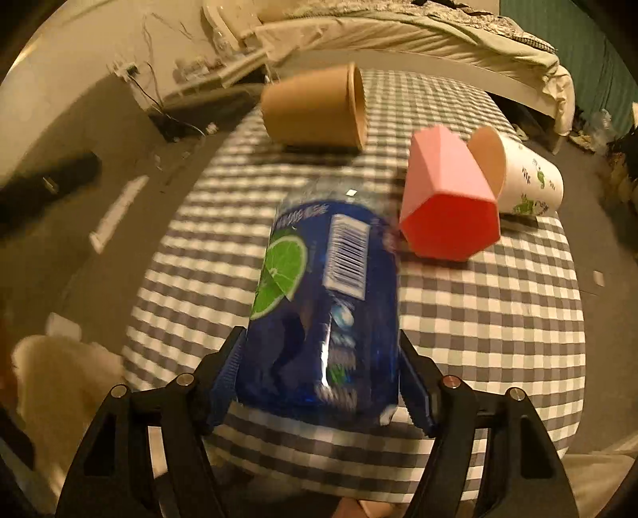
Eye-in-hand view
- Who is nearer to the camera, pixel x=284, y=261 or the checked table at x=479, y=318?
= pixel x=284, y=261
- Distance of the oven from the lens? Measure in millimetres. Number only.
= not in frame
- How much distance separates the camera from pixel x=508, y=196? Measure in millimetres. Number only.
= 128
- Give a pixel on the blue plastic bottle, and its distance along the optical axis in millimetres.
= x=323, y=302, 87mm
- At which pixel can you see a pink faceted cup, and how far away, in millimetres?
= x=446, y=199, 113mm
